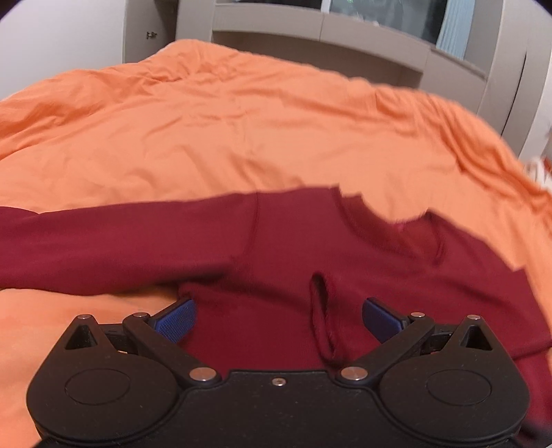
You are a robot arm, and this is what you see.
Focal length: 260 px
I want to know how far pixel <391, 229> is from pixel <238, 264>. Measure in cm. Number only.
17.7
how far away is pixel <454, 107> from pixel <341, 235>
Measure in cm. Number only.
71.9
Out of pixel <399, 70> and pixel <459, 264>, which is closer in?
pixel <459, 264>
